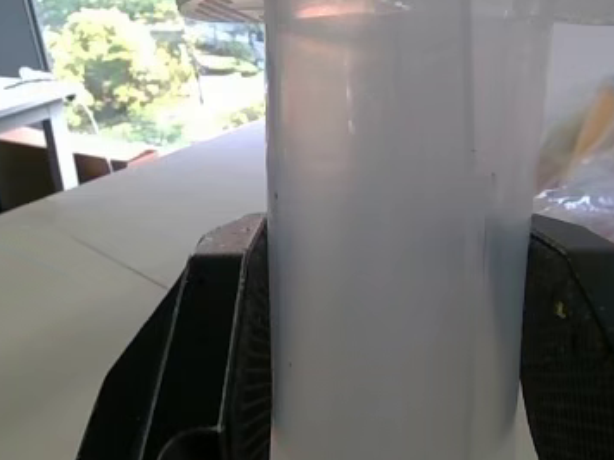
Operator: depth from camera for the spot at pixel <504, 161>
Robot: 7.8 centimeters
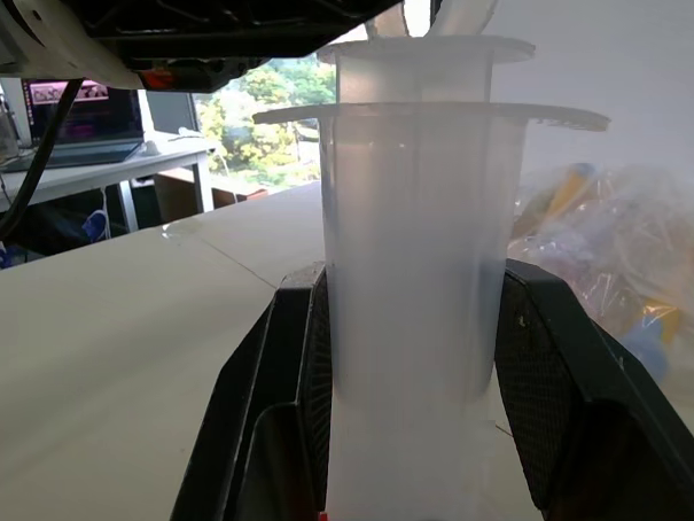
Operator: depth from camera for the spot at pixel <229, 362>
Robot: 6.8 centimeters
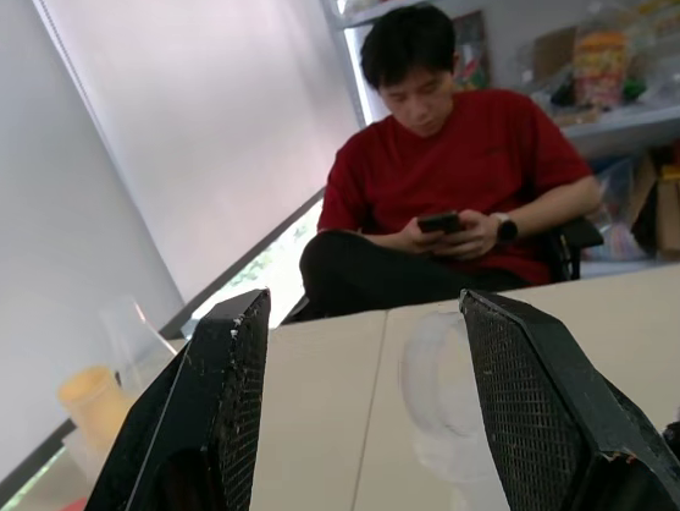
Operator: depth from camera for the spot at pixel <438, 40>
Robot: 97.5 centimeters
